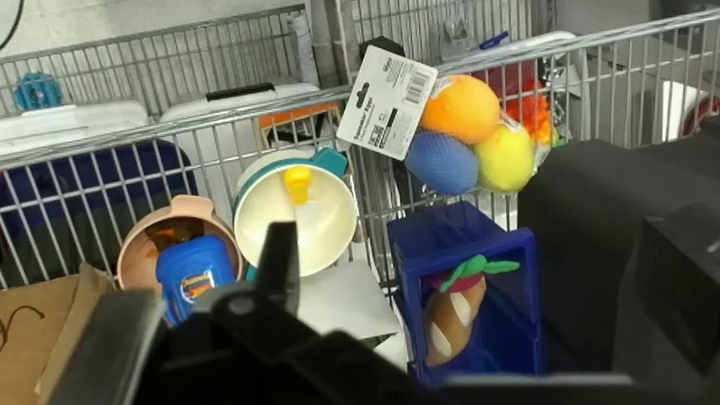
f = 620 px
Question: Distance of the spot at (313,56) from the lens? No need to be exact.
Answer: 117 centimetres

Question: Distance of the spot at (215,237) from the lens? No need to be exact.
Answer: 62 centimetres

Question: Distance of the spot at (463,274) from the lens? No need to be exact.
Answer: 60 centimetres

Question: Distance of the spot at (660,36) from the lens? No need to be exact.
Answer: 68 centimetres

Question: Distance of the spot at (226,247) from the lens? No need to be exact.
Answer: 62 centimetres

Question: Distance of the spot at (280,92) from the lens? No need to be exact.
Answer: 103 centimetres

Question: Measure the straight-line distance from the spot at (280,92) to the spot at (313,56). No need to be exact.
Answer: 17 centimetres

